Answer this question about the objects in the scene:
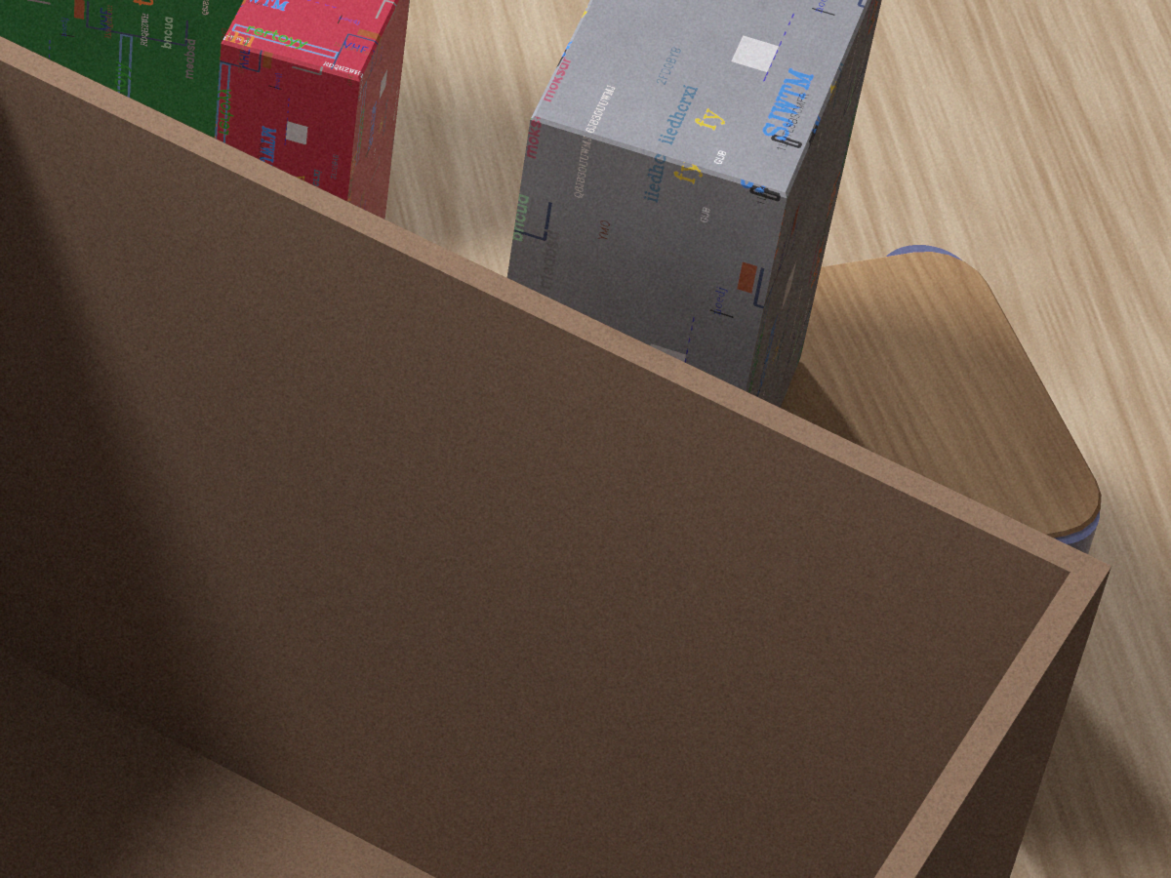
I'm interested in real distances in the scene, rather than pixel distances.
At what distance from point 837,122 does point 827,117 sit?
3.1cm

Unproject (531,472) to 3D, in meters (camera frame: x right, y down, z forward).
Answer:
(-0.013, 0.008, 0.946)

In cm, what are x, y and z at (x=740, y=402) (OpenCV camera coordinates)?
(3.5, -0.8, 90.0)

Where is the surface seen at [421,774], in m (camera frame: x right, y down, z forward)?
(-0.043, 0.087, 1.043)

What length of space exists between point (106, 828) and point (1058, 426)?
10.93 inches

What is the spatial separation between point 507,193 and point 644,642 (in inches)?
12.64

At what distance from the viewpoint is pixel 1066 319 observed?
124.8cm

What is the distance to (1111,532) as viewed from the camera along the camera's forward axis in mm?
1189

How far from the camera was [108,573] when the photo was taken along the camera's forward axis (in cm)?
105.6

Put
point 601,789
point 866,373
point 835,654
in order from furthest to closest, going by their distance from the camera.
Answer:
point 866,373 → point 601,789 → point 835,654

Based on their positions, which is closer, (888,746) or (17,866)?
(888,746)

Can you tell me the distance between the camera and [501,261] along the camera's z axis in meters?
1.236

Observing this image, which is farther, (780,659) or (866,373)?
(866,373)

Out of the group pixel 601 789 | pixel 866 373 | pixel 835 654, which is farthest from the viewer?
pixel 866 373

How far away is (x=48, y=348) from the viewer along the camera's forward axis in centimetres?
100.8

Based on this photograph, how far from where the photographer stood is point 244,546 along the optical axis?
102.0cm

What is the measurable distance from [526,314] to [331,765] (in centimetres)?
19.6

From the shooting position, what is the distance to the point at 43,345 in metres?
1.009

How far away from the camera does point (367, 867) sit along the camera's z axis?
3.507 feet

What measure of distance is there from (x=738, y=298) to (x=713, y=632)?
0.080 meters

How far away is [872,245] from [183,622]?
30.6 centimetres

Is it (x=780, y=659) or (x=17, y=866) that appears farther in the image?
(x=17, y=866)

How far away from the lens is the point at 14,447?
104.2cm
